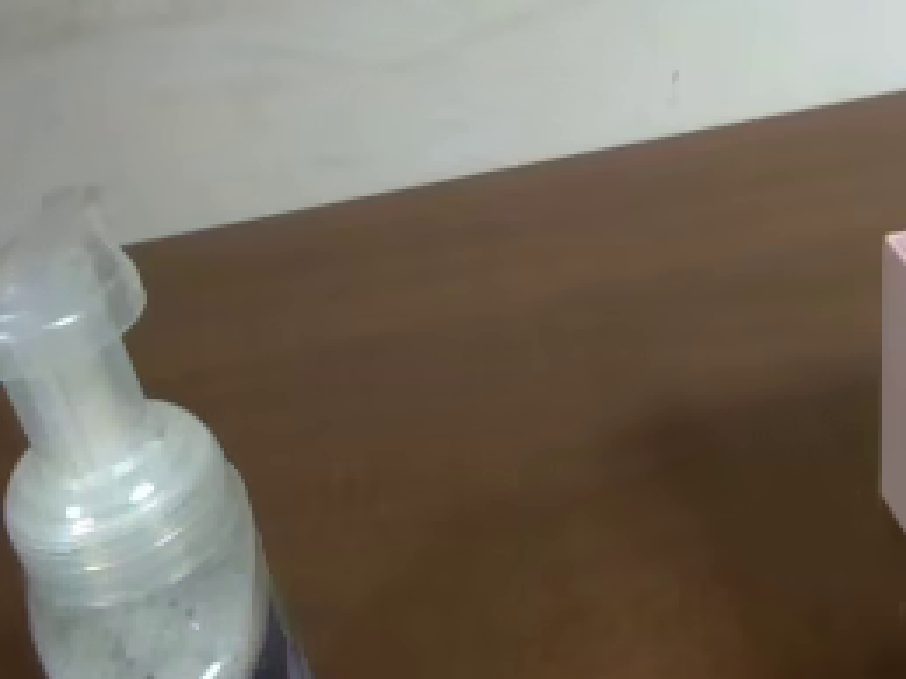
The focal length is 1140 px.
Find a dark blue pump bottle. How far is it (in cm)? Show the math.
Pixel: (155, 642)
Opposite edges: (33, 630), (260, 548)
Apparent size = √((260 - 33)² + (630 - 548)²) = 241 px
True size ≈ 4.2 cm
Distance from the camera = focal length · true size / apparent size = 1140 · 4.2 / 241 = 19.9 cm
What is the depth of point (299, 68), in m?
0.602
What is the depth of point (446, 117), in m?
0.624
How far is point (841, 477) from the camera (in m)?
0.369
